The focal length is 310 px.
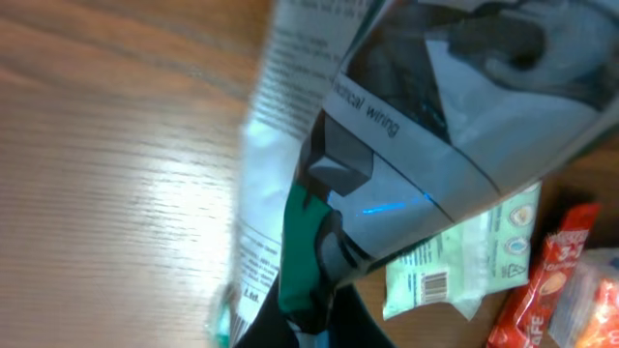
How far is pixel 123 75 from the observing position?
132mm

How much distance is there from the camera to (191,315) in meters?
0.183

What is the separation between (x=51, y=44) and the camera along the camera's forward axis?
0.410ft

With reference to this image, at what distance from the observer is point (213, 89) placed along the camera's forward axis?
0.450 ft

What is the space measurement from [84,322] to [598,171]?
0.990 ft

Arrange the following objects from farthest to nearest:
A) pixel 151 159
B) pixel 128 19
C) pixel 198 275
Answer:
pixel 198 275
pixel 151 159
pixel 128 19

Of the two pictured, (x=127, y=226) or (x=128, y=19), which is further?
(x=127, y=226)

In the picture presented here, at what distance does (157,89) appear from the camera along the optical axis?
0.135 m

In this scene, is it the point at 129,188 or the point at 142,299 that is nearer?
the point at 129,188

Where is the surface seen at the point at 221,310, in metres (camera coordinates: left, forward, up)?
(0.050, 0.184, -0.081)

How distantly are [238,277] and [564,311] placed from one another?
0.668ft

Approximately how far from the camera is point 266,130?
0.145 meters

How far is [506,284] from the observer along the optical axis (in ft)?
0.562

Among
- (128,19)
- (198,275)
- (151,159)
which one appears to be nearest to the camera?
(128,19)

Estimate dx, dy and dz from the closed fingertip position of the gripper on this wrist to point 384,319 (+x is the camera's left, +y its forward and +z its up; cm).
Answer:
(-5.0, 10.3, -5.8)

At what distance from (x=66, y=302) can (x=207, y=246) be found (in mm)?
86

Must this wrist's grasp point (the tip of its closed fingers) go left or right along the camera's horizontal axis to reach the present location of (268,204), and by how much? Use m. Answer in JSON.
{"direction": "left", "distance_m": 0.018}

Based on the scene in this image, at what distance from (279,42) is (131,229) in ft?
0.386

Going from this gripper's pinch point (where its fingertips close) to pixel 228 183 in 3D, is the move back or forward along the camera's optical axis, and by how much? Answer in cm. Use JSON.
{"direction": "forward", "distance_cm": 6.0}

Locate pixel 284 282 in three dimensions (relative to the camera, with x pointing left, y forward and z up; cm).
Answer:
(0.5, 7.0, -2.5)

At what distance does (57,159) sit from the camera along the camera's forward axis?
14.2 centimetres

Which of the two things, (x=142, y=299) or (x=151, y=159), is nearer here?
(x=151, y=159)

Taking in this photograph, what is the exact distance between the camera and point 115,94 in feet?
0.440

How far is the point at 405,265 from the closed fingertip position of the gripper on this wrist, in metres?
0.086

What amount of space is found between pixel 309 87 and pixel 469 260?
0.403ft

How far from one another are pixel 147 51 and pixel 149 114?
26 millimetres

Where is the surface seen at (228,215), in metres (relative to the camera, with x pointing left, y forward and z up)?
(0.040, 0.161, -0.022)
